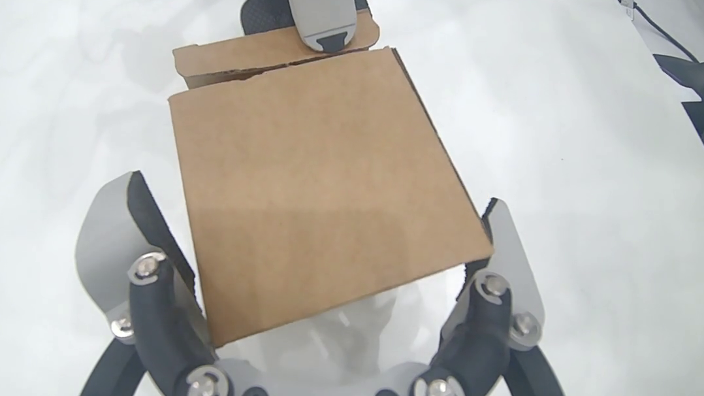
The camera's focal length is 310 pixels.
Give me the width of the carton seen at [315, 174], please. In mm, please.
84 mm.
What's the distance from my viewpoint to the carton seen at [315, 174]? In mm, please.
98 mm.
